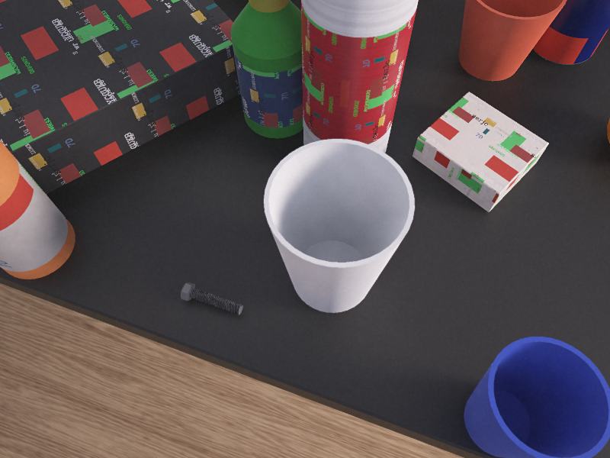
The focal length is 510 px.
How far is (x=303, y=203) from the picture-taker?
1.188 feet

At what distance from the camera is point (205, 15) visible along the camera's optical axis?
1.509 ft

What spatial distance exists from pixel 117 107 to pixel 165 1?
0.12 m

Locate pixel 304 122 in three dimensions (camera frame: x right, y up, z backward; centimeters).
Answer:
(0.0, 8.9, -43.0)

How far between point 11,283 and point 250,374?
0.21 metres

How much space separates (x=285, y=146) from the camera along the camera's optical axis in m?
0.47

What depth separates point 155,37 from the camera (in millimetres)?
447

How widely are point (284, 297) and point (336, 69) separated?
172mm

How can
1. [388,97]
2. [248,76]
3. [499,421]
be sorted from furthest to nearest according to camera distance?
[248,76] > [388,97] > [499,421]

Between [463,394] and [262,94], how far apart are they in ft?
0.91

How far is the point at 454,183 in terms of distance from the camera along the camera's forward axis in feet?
1.44

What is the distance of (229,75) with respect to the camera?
46.8 centimetres

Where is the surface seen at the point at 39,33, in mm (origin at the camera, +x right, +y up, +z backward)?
(-234, 171, -451)

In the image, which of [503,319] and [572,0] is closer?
[503,319]

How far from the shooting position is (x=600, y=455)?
34.1cm

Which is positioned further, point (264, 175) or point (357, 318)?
point (264, 175)

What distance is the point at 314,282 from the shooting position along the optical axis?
32.2 cm
